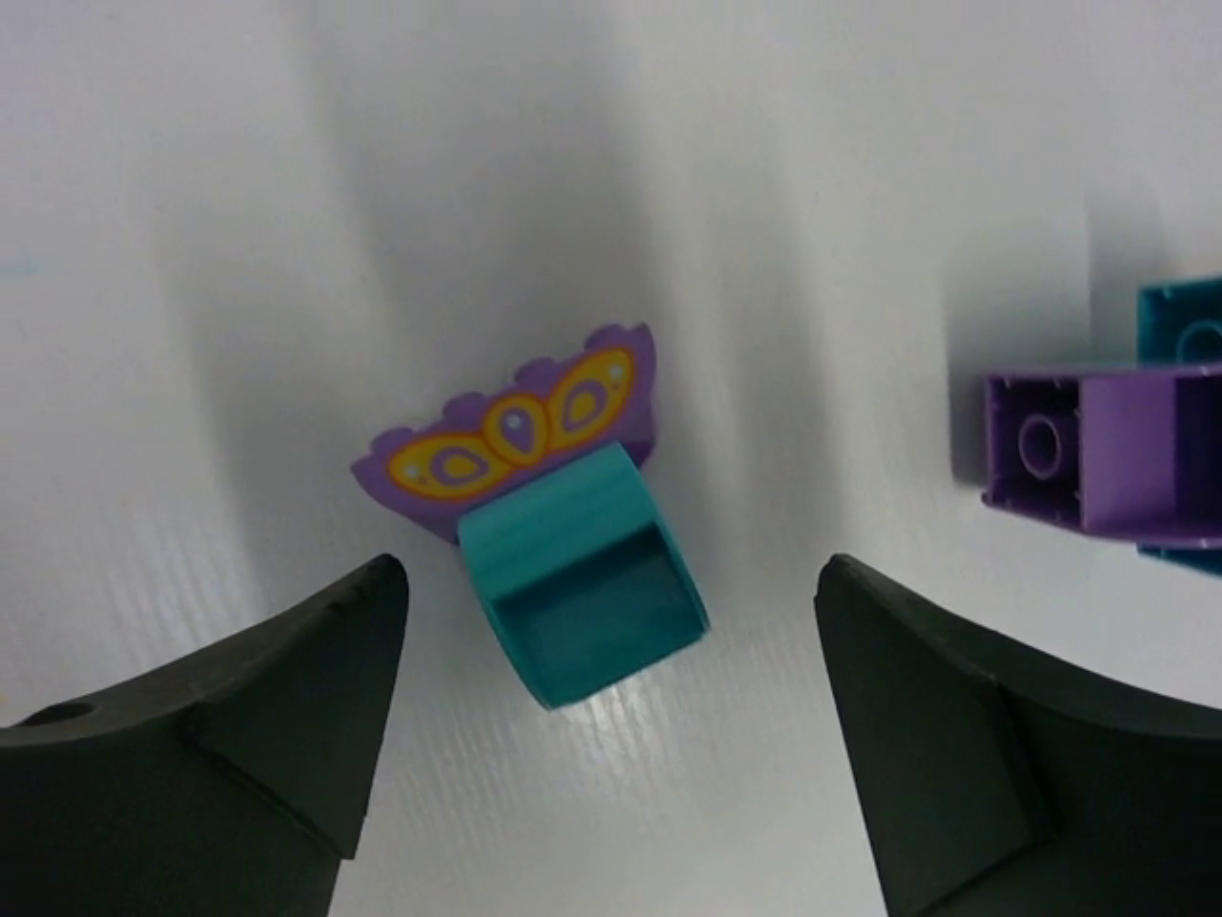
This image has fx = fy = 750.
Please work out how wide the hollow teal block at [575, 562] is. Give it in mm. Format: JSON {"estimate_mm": 34}
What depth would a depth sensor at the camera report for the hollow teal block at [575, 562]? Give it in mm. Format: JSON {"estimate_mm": 129}
